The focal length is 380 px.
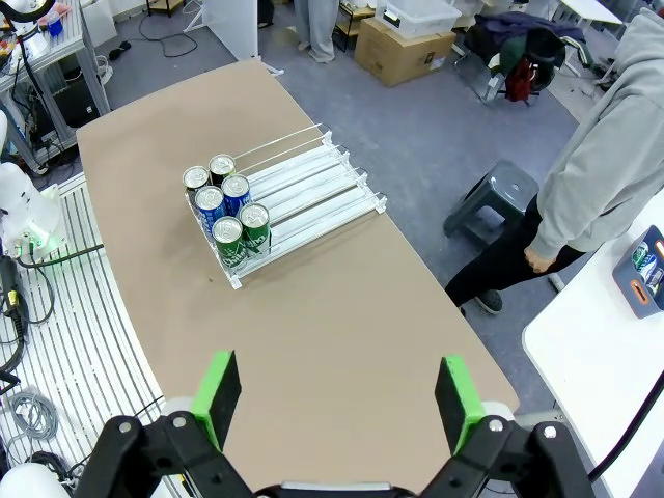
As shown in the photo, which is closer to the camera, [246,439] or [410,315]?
[246,439]

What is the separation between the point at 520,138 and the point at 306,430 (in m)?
2.473

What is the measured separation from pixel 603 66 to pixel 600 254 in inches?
161.00

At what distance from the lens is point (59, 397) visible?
0.683 meters

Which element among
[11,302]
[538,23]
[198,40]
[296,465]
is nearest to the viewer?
[296,465]

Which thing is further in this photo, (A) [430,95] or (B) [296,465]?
(A) [430,95]

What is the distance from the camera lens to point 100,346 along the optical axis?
75.4 centimetres

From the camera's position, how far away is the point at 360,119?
2161 millimetres

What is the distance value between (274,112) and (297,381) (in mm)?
676

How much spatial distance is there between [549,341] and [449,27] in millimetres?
2264

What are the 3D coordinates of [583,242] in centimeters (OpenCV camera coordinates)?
(66.0, -4.1, 82.1)

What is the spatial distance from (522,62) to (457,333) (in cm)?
221.4

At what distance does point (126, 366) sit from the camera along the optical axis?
2.450ft

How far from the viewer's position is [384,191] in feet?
6.427

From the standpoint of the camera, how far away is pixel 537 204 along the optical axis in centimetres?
94.1

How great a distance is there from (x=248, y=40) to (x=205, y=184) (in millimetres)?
1678

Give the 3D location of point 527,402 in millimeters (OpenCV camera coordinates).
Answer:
(983, 721, 1595)

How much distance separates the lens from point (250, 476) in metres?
0.579

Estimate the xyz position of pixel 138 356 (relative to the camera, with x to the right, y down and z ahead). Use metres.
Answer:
(-0.441, 0.226, 0.759)

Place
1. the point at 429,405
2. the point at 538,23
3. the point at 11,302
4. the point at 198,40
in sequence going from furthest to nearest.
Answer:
the point at 198,40 → the point at 538,23 → the point at 11,302 → the point at 429,405

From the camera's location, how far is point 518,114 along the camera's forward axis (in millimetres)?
2444

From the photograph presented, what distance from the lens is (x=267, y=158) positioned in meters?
0.865
